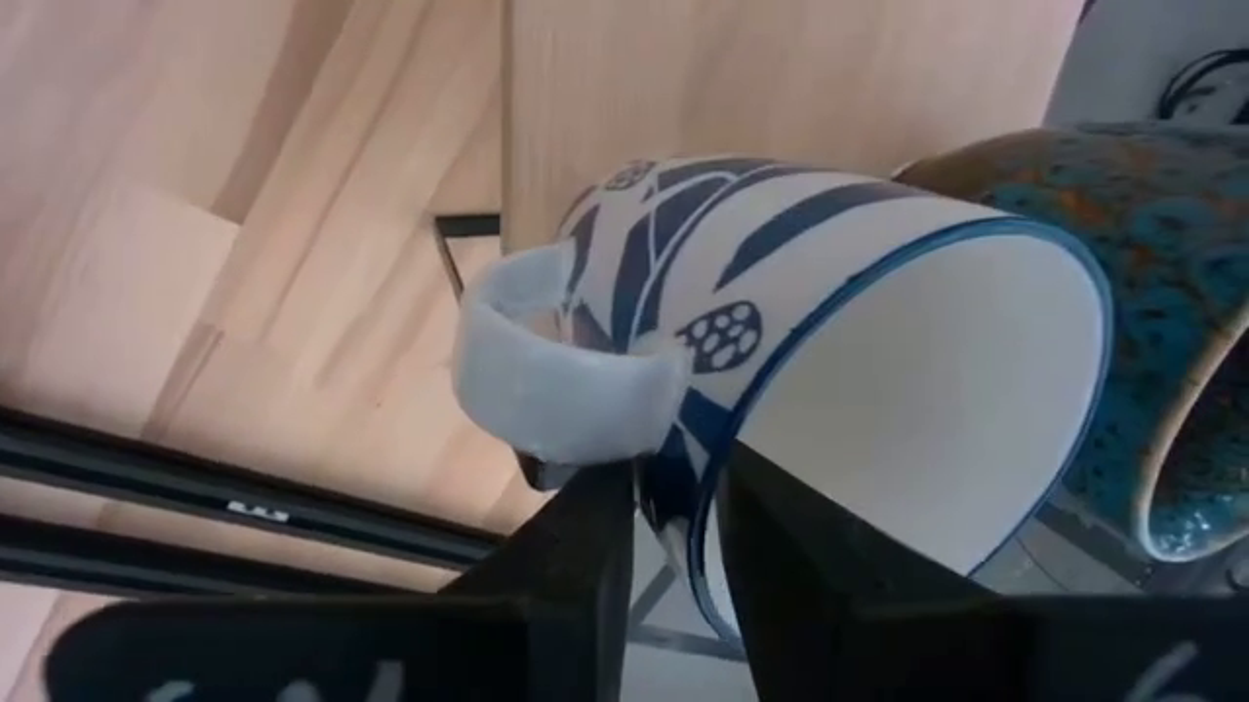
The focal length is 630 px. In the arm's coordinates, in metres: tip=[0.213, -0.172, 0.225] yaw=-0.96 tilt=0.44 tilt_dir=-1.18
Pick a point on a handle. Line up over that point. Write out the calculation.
Handle: at (557, 381)
Going straight down, the gripper lands at: (435, 197)
Error right in the picture ≈ -0.020 m, after correcting for the viewing angle (in raw pixels, the point is right of the landing spot)
Error up in the picture ≈ 0.017 m, after correcting for the viewing angle (in raw pixels, the point is below the landing spot)
Picture right, in the arm's axes = (cos(yaw), sin(yaw)) = (cos(-0.96), sin(-0.96)) = (0.574, -0.819)
Picture up, in the arm's axes = (-sin(yaw), cos(yaw)) = (0.819, 0.574)
Move = error right × picture right + error up × picture up = -0.020 × (0.574, -0.819) + 0.017 × (0.819, 0.574) = (0.002, 0.026) m
New position = tip + move = (0.213, -0.172) + (0.002, 0.026) = (0.215, -0.146) m
Distance to move = √(0.002² + 0.026²) = 0.026 m
Already lined up (within 0.02 m)? 0.026 ≥ 0.02, so no
